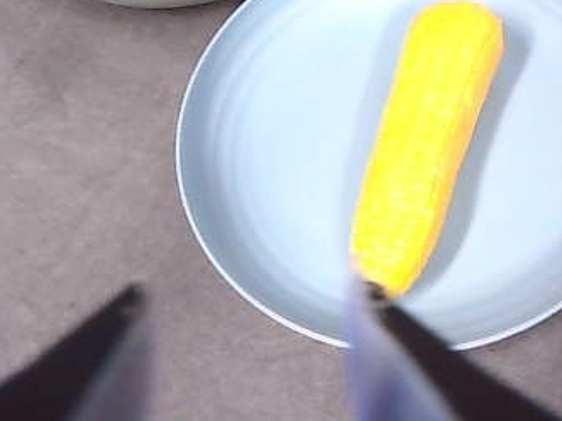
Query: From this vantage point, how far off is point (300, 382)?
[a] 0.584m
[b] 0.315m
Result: b
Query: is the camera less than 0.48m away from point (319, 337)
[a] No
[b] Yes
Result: b
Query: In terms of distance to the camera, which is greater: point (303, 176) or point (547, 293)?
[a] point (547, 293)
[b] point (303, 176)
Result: b
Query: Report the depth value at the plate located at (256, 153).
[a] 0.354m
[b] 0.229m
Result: a
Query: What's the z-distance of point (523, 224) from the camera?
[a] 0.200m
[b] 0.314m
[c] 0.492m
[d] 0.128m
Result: b
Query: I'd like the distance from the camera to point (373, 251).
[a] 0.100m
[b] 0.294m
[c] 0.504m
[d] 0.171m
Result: b
